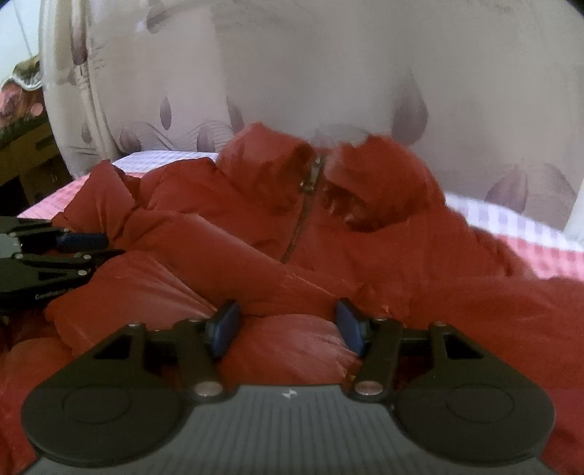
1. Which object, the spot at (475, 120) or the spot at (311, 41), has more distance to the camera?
spot at (311, 41)
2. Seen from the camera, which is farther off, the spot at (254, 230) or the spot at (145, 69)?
spot at (145, 69)
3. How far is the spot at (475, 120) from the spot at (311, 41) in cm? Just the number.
21.1
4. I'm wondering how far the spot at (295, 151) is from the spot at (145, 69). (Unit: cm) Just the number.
48.4
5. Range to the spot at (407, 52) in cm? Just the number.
21.6
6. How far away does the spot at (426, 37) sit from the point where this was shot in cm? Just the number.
19.3
